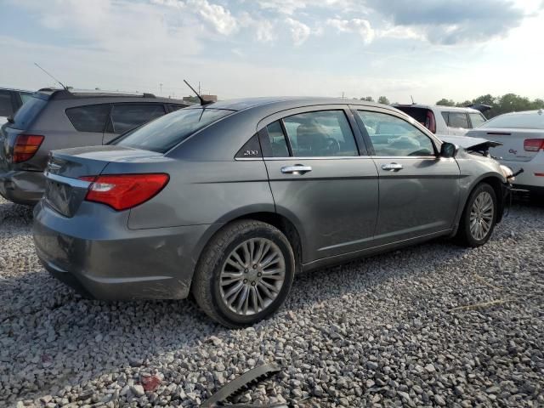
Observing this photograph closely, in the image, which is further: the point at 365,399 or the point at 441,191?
the point at 441,191

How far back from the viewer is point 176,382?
2514 mm

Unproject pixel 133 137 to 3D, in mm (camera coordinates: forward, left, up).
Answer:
(3596, 1108, 535)

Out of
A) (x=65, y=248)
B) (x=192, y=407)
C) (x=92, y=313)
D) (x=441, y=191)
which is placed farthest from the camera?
(x=441, y=191)

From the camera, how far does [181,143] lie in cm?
297

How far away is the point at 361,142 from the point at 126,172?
1996mm

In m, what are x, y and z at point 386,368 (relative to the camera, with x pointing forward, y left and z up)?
(2.67, -0.68, -0.98)

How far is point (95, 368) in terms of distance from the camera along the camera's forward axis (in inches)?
104

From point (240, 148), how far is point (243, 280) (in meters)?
0.91

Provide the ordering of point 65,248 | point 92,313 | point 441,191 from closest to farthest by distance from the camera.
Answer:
1. point 65,248
2. point 92,313
3. point 441,191

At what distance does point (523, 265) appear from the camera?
4434mm

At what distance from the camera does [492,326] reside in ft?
10.5

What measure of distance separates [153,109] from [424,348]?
16.2 feet

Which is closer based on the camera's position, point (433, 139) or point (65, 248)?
point (65, 248)

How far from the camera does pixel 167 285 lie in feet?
9.18

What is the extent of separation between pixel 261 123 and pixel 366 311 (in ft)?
5.32

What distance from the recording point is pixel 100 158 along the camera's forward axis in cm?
282

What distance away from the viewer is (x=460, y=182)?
4.54m

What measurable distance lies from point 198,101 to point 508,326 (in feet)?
10.4

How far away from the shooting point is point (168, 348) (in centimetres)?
286

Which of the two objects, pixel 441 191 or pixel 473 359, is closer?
pixel 473 359

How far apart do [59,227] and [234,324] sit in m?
1.29

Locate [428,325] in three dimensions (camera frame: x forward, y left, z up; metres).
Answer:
(3.21, -1.12, -0.87)
